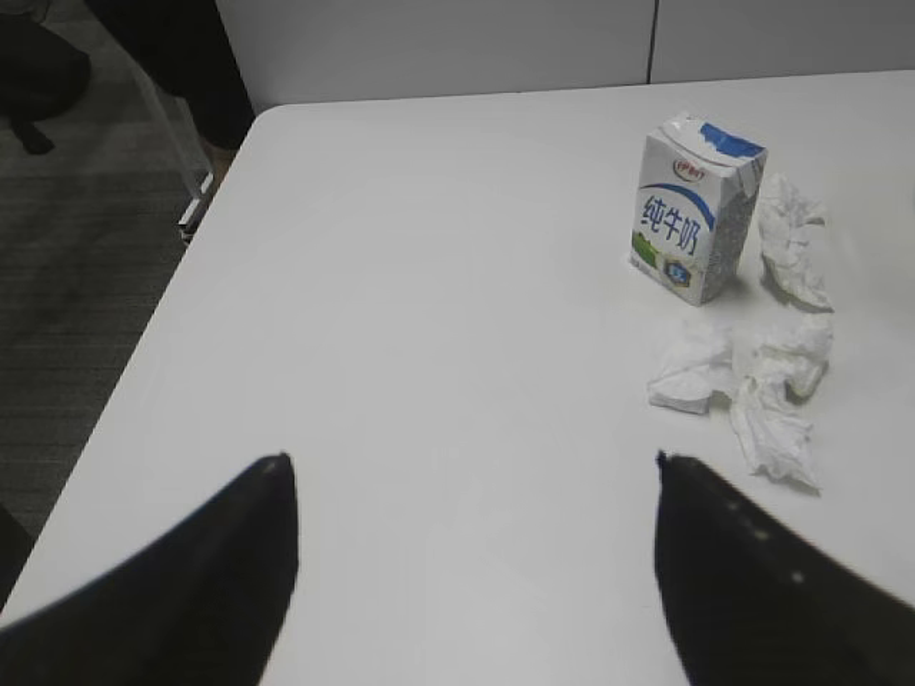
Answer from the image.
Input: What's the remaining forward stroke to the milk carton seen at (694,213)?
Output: 34.4 cm.
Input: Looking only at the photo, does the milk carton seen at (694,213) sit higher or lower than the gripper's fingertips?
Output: Higher.
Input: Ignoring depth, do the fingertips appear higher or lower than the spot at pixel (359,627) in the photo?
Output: Higher.
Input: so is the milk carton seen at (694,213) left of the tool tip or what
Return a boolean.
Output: False
